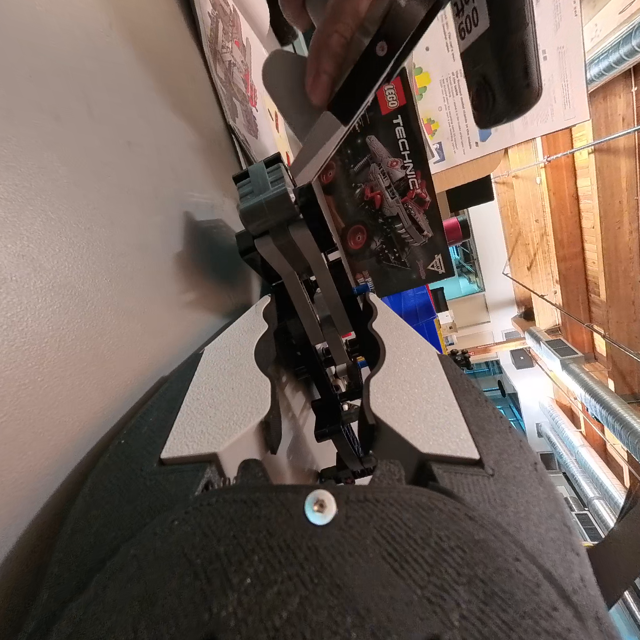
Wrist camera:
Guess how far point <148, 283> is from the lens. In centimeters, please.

10 centimeters

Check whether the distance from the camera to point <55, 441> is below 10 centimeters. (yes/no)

Yes

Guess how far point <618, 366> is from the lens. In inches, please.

156 inches

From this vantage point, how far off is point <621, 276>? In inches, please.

140 inches

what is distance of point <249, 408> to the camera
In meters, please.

0.07 meters

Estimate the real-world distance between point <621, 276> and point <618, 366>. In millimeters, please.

1386 millimeters

